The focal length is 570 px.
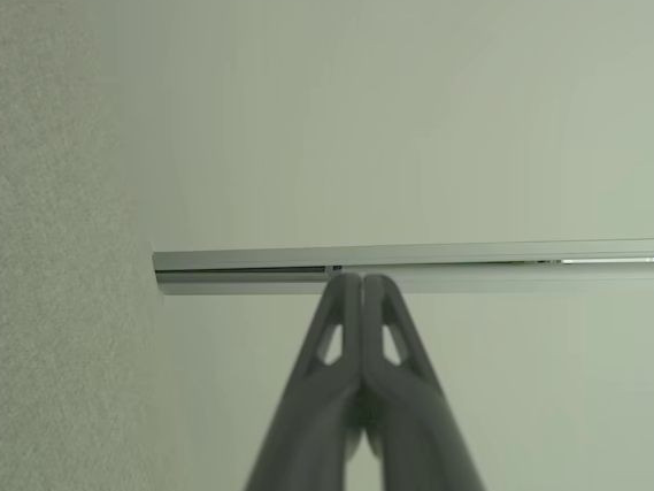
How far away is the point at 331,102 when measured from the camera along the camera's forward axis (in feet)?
2.16

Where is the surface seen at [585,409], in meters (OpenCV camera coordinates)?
(0.387, 0.247, 0.810)

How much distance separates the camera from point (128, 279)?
0.36 meters

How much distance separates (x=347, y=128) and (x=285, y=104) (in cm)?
7.7

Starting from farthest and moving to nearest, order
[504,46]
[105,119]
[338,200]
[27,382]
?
[338,200]
[504,46]
[105,119]
[27,382]

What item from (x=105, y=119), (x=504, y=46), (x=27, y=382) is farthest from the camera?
(x=504, y=46)

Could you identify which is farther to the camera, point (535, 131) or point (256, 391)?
point (256, 391)

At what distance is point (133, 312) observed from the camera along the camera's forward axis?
0.37 metres

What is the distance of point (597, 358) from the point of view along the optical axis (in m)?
0.78

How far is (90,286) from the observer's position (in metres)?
0.31

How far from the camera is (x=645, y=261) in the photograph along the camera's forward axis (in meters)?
0.71

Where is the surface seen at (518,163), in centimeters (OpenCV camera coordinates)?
(23.3, -9.9, 66.8)

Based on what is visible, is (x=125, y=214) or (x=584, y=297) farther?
(x=584, y=297)

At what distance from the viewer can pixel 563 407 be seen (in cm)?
81.1

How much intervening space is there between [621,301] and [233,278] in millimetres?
525

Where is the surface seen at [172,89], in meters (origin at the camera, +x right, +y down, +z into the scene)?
(-0.175, -0.179, 0.664)

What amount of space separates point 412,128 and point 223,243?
0.28 meters

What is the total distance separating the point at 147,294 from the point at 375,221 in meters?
0.37

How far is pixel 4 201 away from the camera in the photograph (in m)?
0.25

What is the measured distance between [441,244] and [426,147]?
127 millimetres

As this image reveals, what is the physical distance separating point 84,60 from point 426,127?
421mm

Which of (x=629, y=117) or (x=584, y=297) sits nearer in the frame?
(x=629, y=117)

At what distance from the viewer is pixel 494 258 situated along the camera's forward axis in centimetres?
71.7
